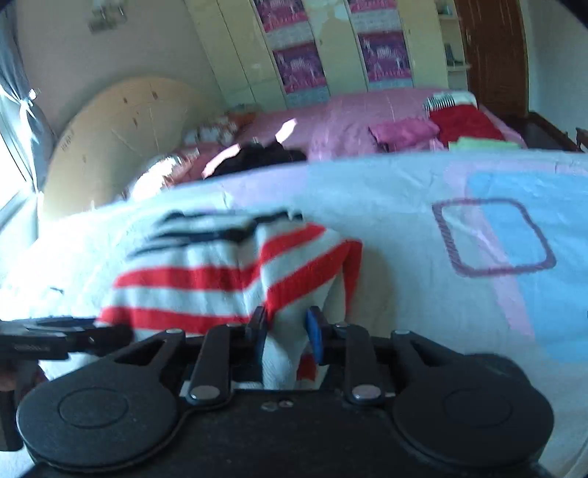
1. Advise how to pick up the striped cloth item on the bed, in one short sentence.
Pinch a raised fold of the fabric between the fingers and lift it gently.
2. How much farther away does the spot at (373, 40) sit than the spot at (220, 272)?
Estimated 148 centimetres.
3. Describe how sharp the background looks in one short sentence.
The background looks soft and somewhat blurry.
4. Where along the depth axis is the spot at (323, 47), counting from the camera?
Looks like 181 centimetres.
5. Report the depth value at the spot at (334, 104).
The depth is 149 centimetres.
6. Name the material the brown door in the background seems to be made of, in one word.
Wood
